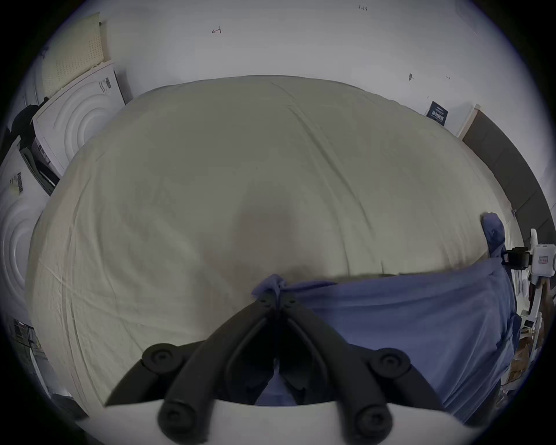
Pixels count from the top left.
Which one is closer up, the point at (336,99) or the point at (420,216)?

point at (420,216)

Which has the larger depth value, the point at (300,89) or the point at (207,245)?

point at (300,89)

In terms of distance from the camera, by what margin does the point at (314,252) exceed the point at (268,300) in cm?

3.8

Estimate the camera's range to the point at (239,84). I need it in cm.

41.4

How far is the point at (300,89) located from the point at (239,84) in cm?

20.8

